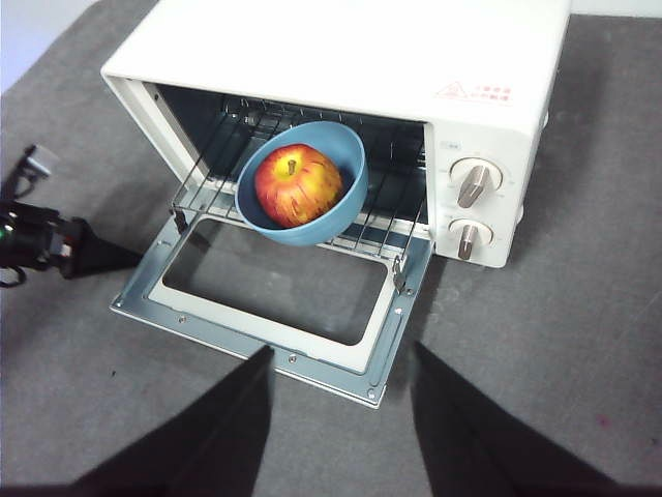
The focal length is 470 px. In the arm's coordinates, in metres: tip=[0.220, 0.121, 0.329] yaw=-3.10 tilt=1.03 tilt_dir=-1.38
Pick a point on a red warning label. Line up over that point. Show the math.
Red warning label: at (476, 93)
Where the gripper would land: below the image
Offset right in the image ≈ 0.069 m
Offset up in the image ≈ 0.214 m
Image right, in the arm's axes = (cos(yaw), sin(yaw)) = (cos(-3.10), sin(-3.10)) = (-0.999, -0.042)
Image up, in the arm's axes = (-sin(yaw), cos(yaw)) = (0.042, -0.999)
Move = offset right × image right + offset up × image up = 0.069 × (-0.999, -0.042) + 0.214 × (0.042, -0.999) = (-0.060, -0.217) m
New position = tip + move = (0.220, 0.121) + (-0.060, -0.217) = (0.160, -0.096) m
Length of the move = √((-0.060)² + (-0.217)²) = 0.225 m
Already lined up (within 0.02 m)? 0.225 ≥ 0.02, so no
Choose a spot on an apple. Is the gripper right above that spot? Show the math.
Apple: at (298, 186)
Where the gripper would land: below the image
Offset right in the image ≈ -0.073 m
Offset up in the image ≈ 0.220 m
Image right, in the arm's axes = (cos(yaw), sin(yaw)) = (cos(-3.10), sin(-3.10)) = (-0.999, -0.042)
Image up, in the arm's axes = (-sin(yaw), cos(yaw)) = (0.042, -0.999)
Move = offset right × image right + offset up × image up = -0.073 × (-0.999, -0.042) + 0.220 × (0.042, -0.999) = (0.082, -0.217) m
New position = tip + move = (0.220, 0.121) + (0.082, -0.217) = (0.302, -0.096) m
Length of the move = √(0.082² + (-0.217)²) = 0.232 m
Lined up (within 0.02 m)? 0.232 ≥ 0.02, so no
